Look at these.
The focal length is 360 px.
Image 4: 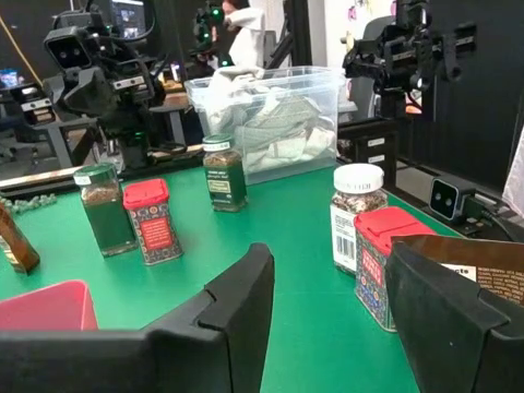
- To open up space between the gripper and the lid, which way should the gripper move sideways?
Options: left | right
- left
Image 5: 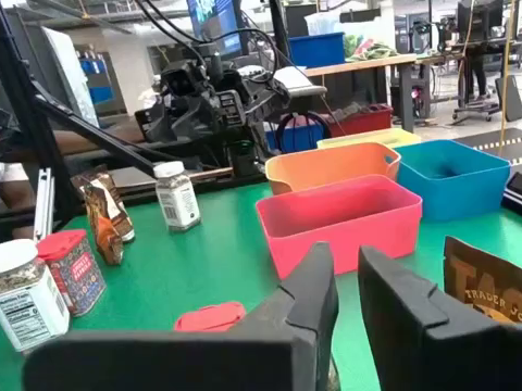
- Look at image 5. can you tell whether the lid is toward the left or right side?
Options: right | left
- left
